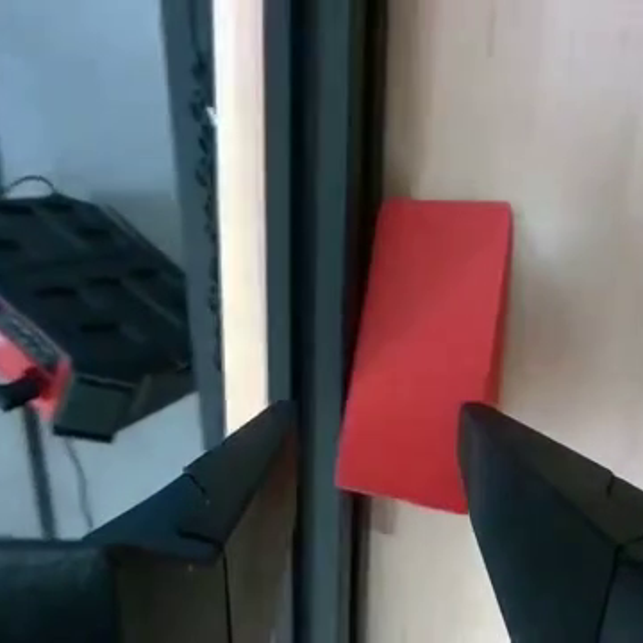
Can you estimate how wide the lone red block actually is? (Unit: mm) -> 29 mm
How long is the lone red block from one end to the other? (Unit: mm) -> 62 mm
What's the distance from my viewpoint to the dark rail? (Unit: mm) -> 120 mm
